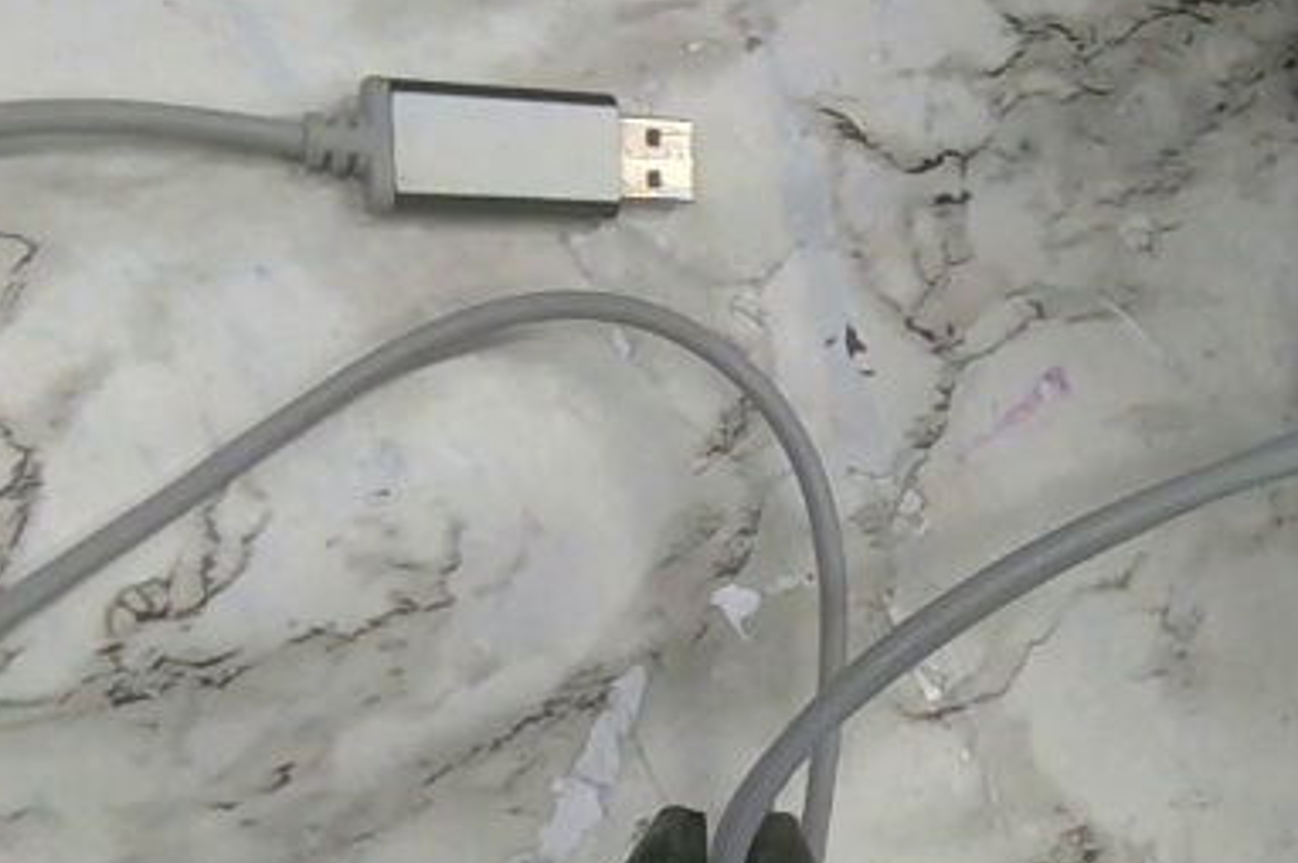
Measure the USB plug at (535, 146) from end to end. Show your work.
Actual size ~ 4.8 cm
Opposite edges: (364, 143), (690, 149)
Size in pixels = sqrt((690 - 364)**2 + (149 - 143)**2) = 326 px
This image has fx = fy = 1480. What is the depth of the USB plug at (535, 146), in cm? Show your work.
Depth = focal length * actual size / size in pixels = 1480 * 4.8 / 326 = 21.8 cm
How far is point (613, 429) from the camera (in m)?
0.223
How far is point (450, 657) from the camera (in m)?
0.214
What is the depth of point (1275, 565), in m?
0.280
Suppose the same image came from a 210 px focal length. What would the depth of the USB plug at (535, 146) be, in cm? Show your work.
Depth = focal length * actual size / size in pixels = 210 * 4.8 / 326 = 3.1 cm
